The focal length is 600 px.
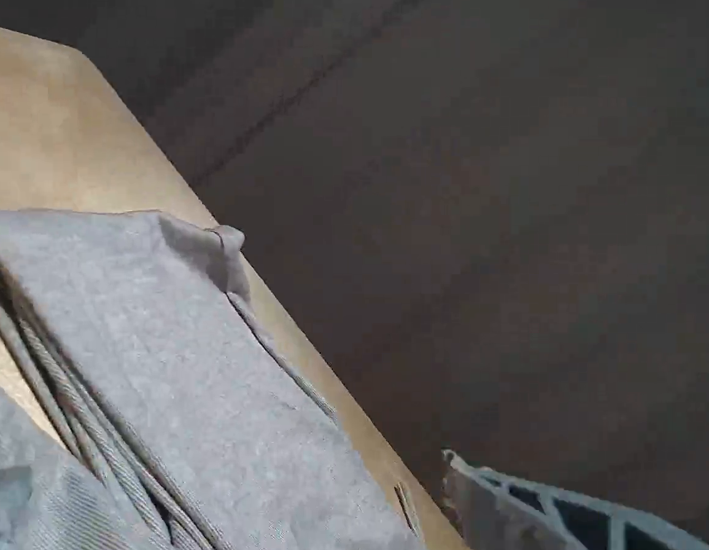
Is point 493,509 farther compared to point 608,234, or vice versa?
point 608,234

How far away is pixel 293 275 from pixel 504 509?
1.025 m

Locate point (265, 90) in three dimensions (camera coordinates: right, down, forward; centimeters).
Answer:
(-15.0, -32.8, 104.9)

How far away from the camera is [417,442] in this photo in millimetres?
1154

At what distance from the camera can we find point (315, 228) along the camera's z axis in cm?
109.1

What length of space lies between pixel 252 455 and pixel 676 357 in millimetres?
998

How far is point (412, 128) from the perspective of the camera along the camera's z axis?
41.38 inches

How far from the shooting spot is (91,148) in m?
0.412

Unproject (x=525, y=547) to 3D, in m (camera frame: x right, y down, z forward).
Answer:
(0.026, 0.040, 0.087)

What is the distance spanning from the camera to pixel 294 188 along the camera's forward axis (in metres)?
1.080

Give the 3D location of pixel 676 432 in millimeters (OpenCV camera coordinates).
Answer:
(603, 285, 1118)

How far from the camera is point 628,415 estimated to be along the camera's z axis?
1.117 meters

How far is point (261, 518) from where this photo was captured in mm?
285

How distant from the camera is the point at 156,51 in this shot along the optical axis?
1043 millimetres

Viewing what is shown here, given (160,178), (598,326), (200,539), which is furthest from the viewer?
(598,326)

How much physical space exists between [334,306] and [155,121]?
47.8cm

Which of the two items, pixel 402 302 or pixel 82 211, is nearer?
pixel 82 211

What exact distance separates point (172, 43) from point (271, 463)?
3.019 ft

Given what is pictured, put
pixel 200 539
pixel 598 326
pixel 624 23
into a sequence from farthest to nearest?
1. pixel 598 326
2. pixel 624 23
3. pixel 200 539

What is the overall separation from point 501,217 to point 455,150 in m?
0.139

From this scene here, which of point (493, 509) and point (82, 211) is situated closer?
point (493, 509)

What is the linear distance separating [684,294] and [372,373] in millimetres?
565

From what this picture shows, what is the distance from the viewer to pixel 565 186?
1.053 m
